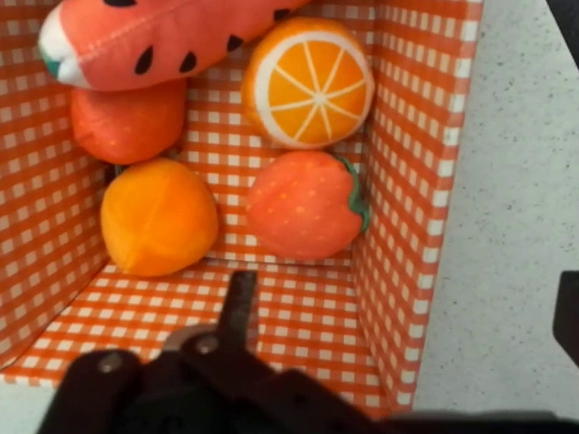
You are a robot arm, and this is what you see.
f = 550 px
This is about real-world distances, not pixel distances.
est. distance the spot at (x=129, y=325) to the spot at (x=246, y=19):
5.7 inches
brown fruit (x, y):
not in the image
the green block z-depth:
not in frame
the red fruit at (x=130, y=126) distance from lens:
9.6 inches
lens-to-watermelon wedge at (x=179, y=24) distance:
8.2 inches
